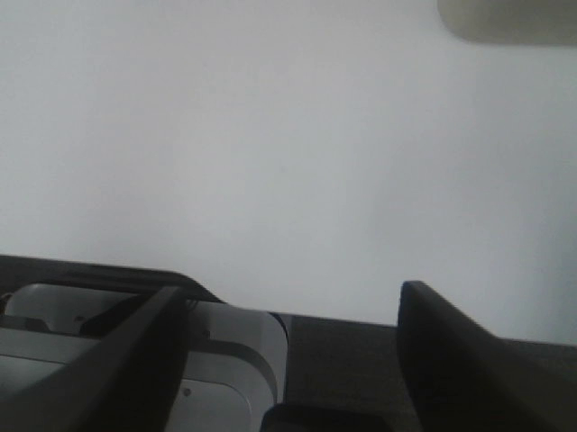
[INFO] distant one of the surface at (298, 122), the surface at (185, 353): The surface at (298, 122)
[INFO] extra camera distance the surface at (408, 202) compared to the surface at (410, 349): 234 millimetres
[INFO] camera depth of the surface at (114, 144): 363 millimetres
[INFO] range the surface at (237, 69) to the surface at (224, 24): 35 millimetres
[INFO] camera-to-surface at (224, 24) distance: 348 millimetres
